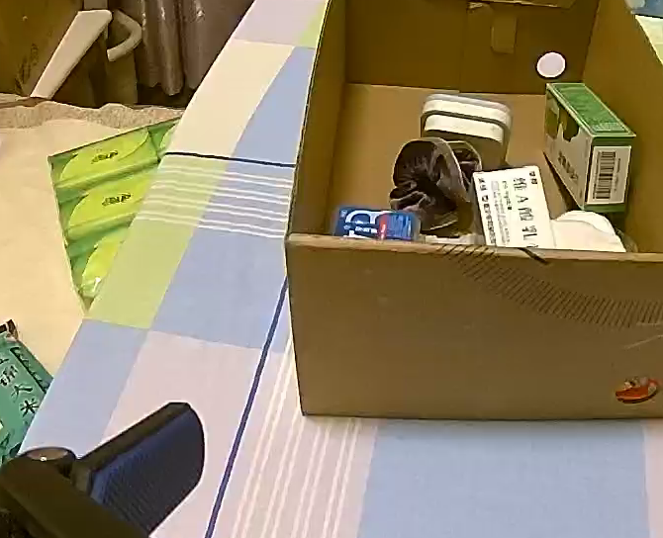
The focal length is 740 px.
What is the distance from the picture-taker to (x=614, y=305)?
12.52 inches

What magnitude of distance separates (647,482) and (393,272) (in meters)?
0.187

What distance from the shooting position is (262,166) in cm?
55.2

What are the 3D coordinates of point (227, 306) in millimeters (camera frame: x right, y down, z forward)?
(-65, 23, 457)

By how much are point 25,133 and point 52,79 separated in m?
0.258

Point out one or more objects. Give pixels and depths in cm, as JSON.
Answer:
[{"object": "open cardboard box", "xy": [487, 340], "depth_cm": 34.1}, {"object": "white case", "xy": [466, 119], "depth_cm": 49.3}, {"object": "white labelled pack", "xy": [515, 206], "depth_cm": 40.7}, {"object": "green carton", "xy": [591, 146], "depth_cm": 44.0}]

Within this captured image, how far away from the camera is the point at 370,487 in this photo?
0.368 m

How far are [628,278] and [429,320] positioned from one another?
0.091m

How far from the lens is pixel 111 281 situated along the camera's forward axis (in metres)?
0.473

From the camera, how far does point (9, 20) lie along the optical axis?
1119 millimetres

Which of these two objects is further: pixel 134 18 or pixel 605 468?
pixel 134 18

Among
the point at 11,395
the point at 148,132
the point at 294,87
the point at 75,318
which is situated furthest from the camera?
the point at 148,132

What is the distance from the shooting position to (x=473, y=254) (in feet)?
0.992

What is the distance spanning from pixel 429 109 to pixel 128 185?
1.427 feet

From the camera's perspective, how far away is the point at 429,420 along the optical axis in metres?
0.395

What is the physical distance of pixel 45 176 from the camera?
0.980m

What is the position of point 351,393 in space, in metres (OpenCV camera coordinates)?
(0.010, 0.064, 0.379)

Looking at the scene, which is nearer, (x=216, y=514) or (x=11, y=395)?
(x=216, y=514)
